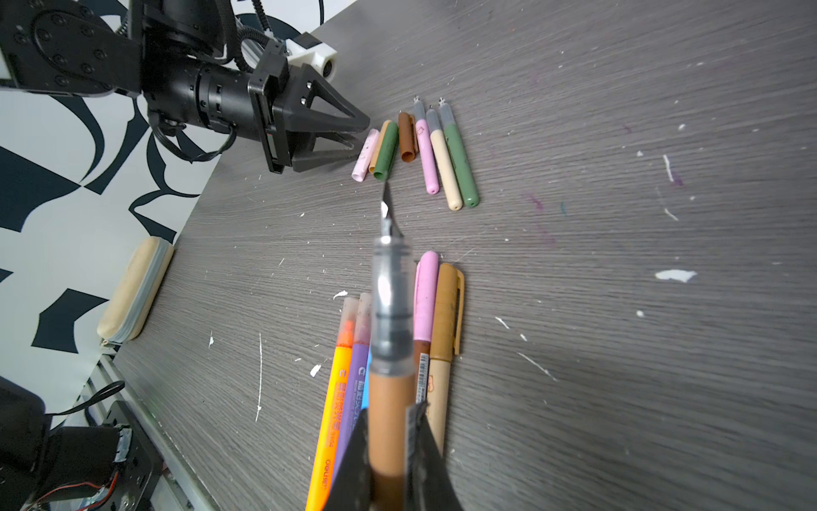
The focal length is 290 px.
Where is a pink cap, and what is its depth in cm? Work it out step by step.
Pixel: (427, 267)
Endpoints: (420, 340), (428, 251)
Size in the image = sqrt((428 - 420)^2 + (340 - 251)^2) = 89 px
Actual size: about 5.7 cm
Distance from the camera = focal length * actual size / size in the image = 290 * 5.7 / 89 = 18.6 cm
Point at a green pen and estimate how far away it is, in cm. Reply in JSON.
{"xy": [466, 183], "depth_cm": 20.9}
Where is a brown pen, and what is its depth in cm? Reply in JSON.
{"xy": [449, 300], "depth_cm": 17.6}
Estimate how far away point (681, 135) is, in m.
0.151
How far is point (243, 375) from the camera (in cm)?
28.1
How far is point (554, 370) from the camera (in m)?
0.140
